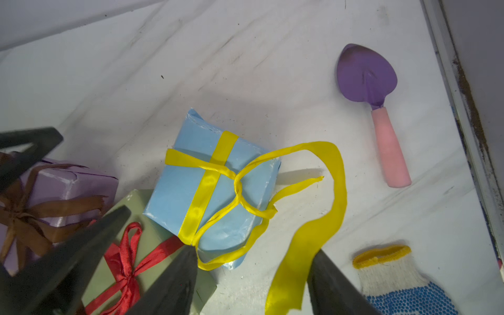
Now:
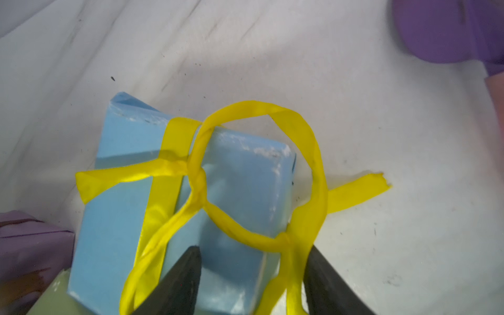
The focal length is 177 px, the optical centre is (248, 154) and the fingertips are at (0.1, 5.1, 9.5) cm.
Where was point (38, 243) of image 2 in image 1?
[101, 179]
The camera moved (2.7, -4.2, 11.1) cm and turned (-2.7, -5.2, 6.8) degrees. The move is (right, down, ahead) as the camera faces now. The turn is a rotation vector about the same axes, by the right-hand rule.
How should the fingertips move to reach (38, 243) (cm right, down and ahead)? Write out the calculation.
Match in image 1: (101, 179)
Lens distortion: small
With the camera's turn undone = (101, 179) rotated by (2.7, 5.2, -6.8) degrees = (130, 184)
Shift in x = 130 − 38 = 92 px
Pixels from centre = 130 − 248 = -118 px
Depth = (focal length × move right − pixels from centre × move ahead) ÷ shift = (177 × 2.7 − (-118) × 11.1) ÷ 92 = (477.9 − (-1309.8)) ÷ 92 = 1787.7 ÷ 92 = 19.4 cm
Right of the camera ≈ -23.1 cm
Down from the camera ≈ 9.2 cm
From the fingertips = (right, down, depth) − fingertips = (-23.1, 9.2, 19.4) − (0.1, 5.1, 9.5) = (-23.2, 4.1, 9.9) cm
Would closing now pinch that exact spot? no
